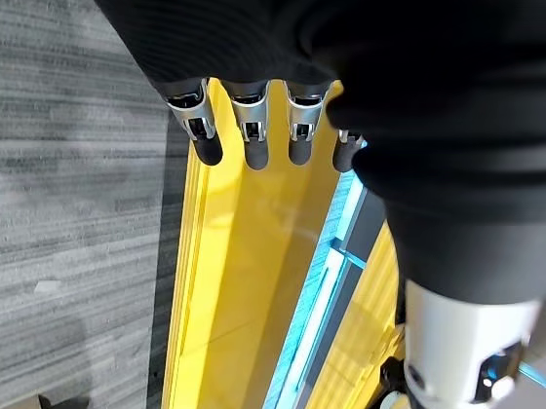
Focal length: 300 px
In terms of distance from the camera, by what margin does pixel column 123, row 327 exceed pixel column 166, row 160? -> About 10.5 cm.
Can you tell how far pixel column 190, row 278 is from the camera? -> About 58.1 cm.
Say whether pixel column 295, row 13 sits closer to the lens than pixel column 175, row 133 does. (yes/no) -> Yes.
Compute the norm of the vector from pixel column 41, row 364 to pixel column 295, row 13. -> About 85.4 cm.
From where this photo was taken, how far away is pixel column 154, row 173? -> About 64.1 cm.
